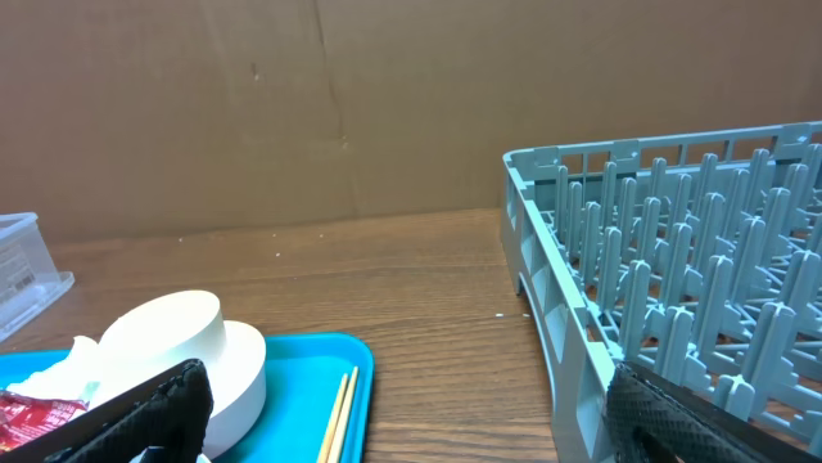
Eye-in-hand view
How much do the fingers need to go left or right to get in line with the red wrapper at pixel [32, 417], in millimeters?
Left 286 millimeters
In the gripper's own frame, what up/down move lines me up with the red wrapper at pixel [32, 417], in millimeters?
Down 189 millimeters
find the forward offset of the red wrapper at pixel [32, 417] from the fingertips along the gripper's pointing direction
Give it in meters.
0.15 meters
